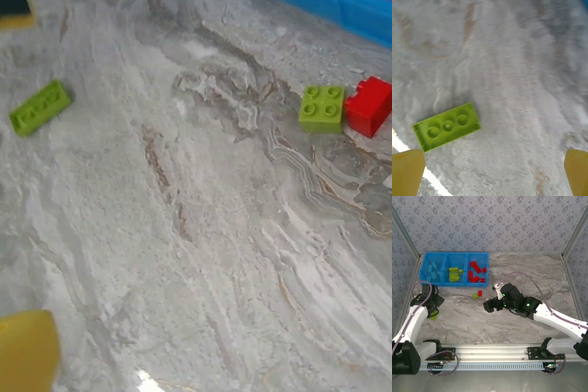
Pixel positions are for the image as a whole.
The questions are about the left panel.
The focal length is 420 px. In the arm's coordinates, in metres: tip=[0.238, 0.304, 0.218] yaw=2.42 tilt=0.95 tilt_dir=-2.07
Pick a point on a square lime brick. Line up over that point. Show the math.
Square lime brick: at (323, 108)
Going straight down, the gripper lands at: (346, 359)
Error right in the picture ≈ 0.006 m, after correcting for the viewing angle (in raw pixels, the point is left of the landing spot)
Error up in the picture ≈ 0.172 m
Picture right, in the arm's axes = (cos(yaw), sin(yaw)) = (cos(2.42), sin(2.42)) = (-0.751, 0.661)
Picture up, in the arm's axes = (-sin(yaw), cos(yaw)) = (-0.661, -0.751)
Move = error right × picture right + error up × picture up = 0.006 × (-0.751, 0.661) + 0.172 × (-0.661, -0.751) = (-0.118, -0.125) m
Goal = tip + move = (0.238, 0.304) + (-0.118, -0.125) = (0.120, 0.179) m
Length of the move = √((-0.118)² + (-0.125)²) = 0.172 m
Already lined up (within 0.02 m)? 0.172 ≥ 0.02, so no
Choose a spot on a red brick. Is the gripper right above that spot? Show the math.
Red brick: at (370, 104)
Going straight down, the gripper lands at: (346, 359)
Error right in the picture ≈ 0.040 m
Error up in the picture ≈ 0.160 m
Picture right, in the arm's axes = (cos(yaw), sin(yaw)) = (cos(2.42), sin(2.42)) = (-0.751, 0.661)
Picture up, in the arm's axes = (-sin(yaw), cos(yaw)) = (-0.661, -0.751)
Move = error right × picture right + error up × picture up = 0.040 × (-0.751, 0.661) + 0.160 × (-0.661, -0.751) = (-0.136, -0.094) m
Goal = tip + move = (0.238, 0.304) + (-0.136, -0.094) = (0.102, 0.210) m
Length of the move = √((-0.136)² + (-0.094)²) = 0.165 m
Lined up (within 0.02 m)? 0.165 ≥ 0.02, so no
